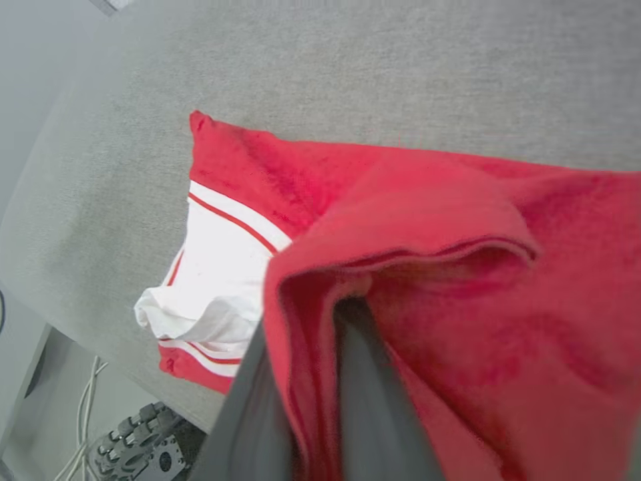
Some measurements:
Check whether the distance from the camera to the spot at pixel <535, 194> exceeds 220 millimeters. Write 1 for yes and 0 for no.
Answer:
0
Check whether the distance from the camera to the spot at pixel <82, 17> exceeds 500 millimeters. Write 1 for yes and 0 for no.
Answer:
1
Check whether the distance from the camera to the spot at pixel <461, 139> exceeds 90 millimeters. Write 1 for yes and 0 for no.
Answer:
1
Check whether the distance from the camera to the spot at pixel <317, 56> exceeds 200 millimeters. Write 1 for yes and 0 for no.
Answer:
1
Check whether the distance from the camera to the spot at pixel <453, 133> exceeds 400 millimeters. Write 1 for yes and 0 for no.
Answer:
0
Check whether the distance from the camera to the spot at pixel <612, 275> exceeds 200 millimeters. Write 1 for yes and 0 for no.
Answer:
0
